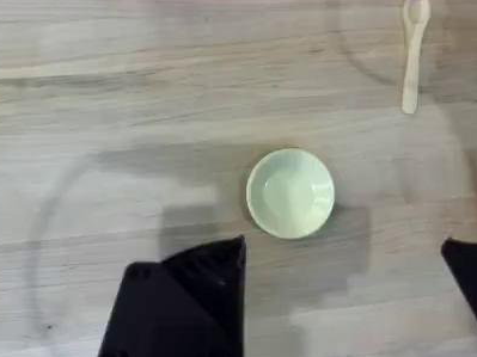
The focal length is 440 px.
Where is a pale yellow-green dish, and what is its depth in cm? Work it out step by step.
Position in the image: (289, 188)
Endpoints: (290, 148), (290, 238)
Size in pixels = 238 − 148 = 90 px
Actual size ≈ 8.0 cm
Depth = focal length × actual size / size in pixels = 440 × 8.0 / 90 = 39.1 cm
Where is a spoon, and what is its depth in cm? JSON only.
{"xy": [414, 17], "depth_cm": 40.2}
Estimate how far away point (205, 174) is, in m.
0.39
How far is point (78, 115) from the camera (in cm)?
37.2
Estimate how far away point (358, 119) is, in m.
0.40
